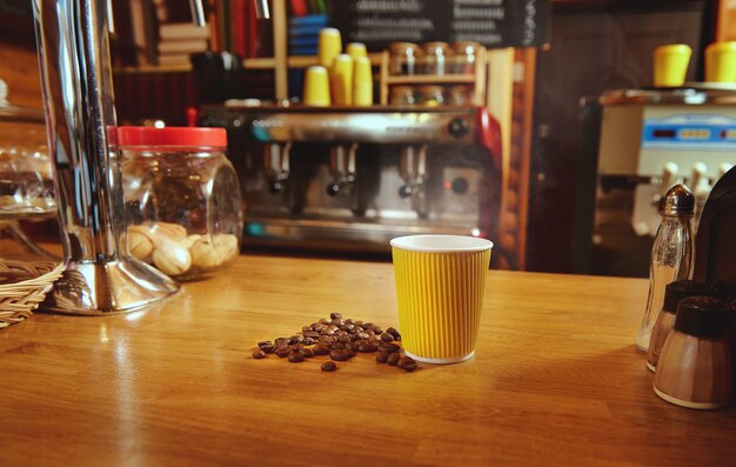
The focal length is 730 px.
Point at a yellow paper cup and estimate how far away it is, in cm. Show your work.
Pixel: (440, 294)
Opposite edges: (439, 362), (441, 235)
Span in pixels = √((441 - 439)² + (362 - 235)²) = 127 px
Real span ≈ 10.7 cm
Depth = focal length × real span / span in pixels = 730 × 10.7 / 127 = 61.5 cm
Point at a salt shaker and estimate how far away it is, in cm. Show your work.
Pixel: (668, 254)
Opposite edges: (644, 351), (686, 187)
Span in pixels = √((686 - 644)² + (351 - 187)²) = 169 px
Real span ≈ 14.8 cm
Depth = focal length × real span / span in pixels = 730 × 14.8 / 169 = 63.9 cm
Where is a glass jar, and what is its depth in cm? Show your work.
Pixel: (180, 199)
Opposite edges: (159, 128), (203, 277)
Span in pixels = √((203 - 159)² + (277 - 128)²) = 155 px
Real span ≈ 20.0 cm
Depth = focal length × real span / span in pixels = 730 × 20.0 / 155 = 94.2 cm
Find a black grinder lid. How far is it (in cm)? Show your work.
Pixel: (703, 317)
Opposite edges: (675, 318), (733, 313)
Span in pixels = √((733 - 675)² + (318 - 313)²) = 58 px
Real span ≈ 4.3 cm
Depth = focal length × real span / span in pixels = 730 × 4.3 / 58 = 54.1 cm
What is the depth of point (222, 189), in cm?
99.6
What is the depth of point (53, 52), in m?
0.751
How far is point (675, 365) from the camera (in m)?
0.556
